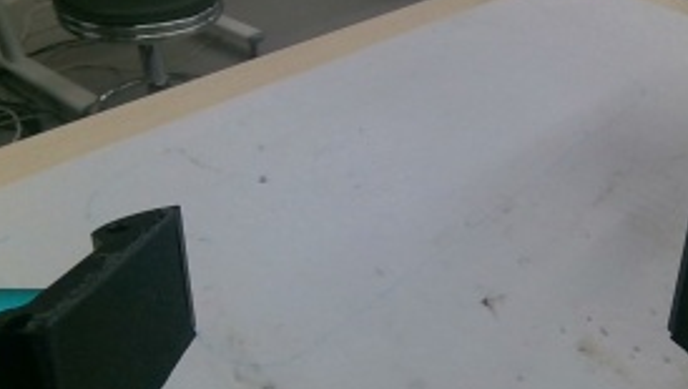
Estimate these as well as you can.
- I need to know: is the spot at (315, 91) over 0.6 metres from the camera? Answer yes or no.
- No
- how far away is the spot at (134, 71) from the spot at (669, 154)
- 1.551 metres
- Identify whichever of the spot at (669, 154) and the spot at (134, 71) lies farther from the camera.
- The spot at (134, 71)
- If you measured from the camera, how much farther would the spot at (561, 232) be than the spot at (623, 342)?
- 0.060 metres
- So how far away from us is the spot at (237, 184) in this picture?
- 0.332 metres
- What distance separates the spot at (508, 53) from the camera?
- 0.488 metres
- what's the real distance the spot at (315, 91) to the spot at (237, 184)
- 0.122 metres
